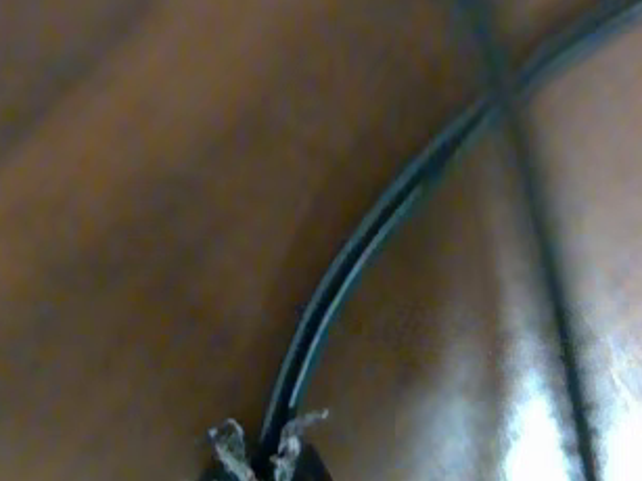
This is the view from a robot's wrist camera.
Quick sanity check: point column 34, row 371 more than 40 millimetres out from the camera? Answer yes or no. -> Yes
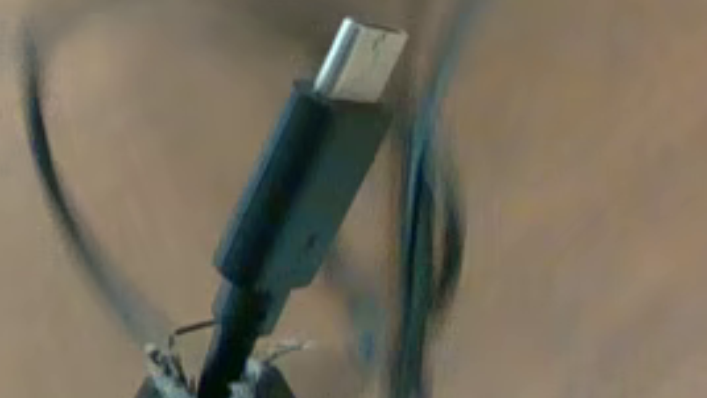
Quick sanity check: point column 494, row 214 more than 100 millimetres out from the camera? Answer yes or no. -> Yes
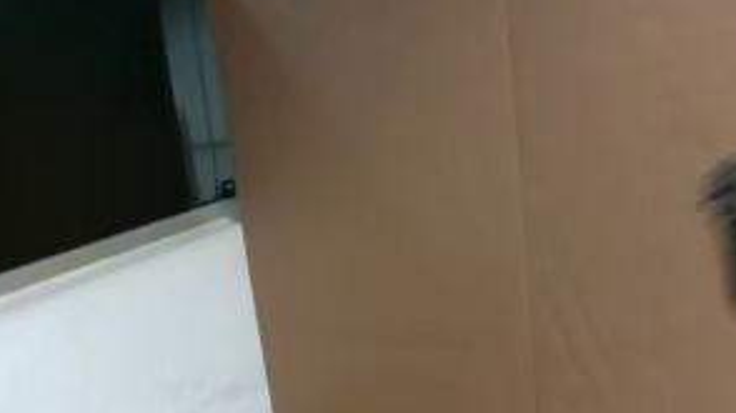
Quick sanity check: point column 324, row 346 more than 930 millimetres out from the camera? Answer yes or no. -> Yes
